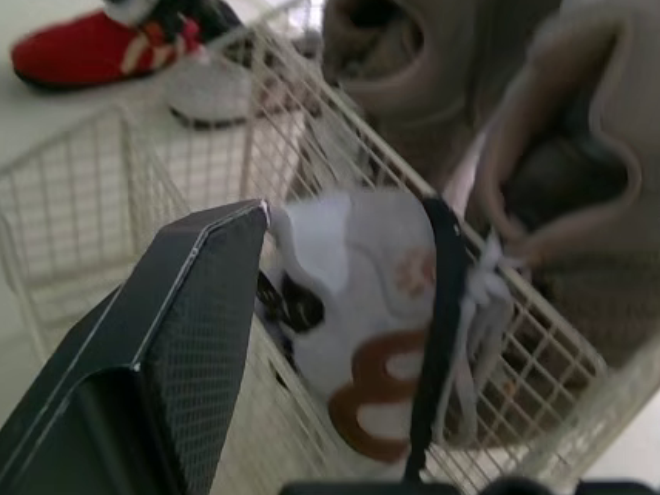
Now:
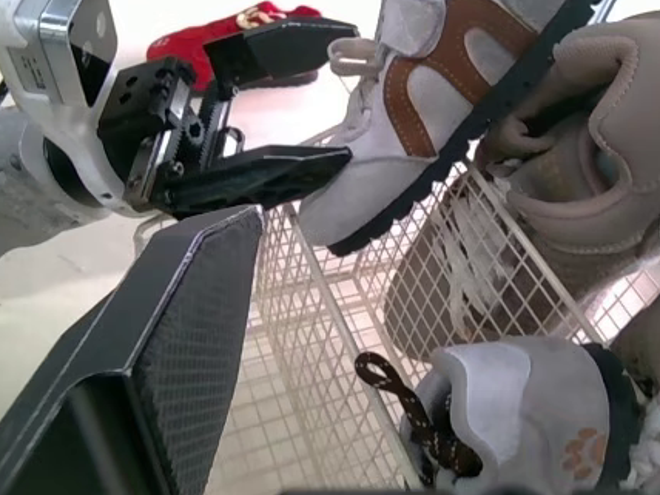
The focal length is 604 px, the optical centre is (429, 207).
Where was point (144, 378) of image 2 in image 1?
on the gripper
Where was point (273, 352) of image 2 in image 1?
hidden
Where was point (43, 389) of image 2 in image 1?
on the gripper
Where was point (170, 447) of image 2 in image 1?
on the gripper
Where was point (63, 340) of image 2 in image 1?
on the gripper
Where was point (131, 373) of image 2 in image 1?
on the gripper
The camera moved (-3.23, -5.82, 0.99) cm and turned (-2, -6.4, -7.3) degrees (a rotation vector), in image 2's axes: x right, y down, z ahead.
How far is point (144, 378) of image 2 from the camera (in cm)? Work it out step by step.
Match in image 1: it moves with the camera, so can't triangulate
Depth ~ 6.1 cm
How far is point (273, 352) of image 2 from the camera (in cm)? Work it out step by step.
Match in image 1: hidden, so can't triangulate
Depth ~ 37.9 cm
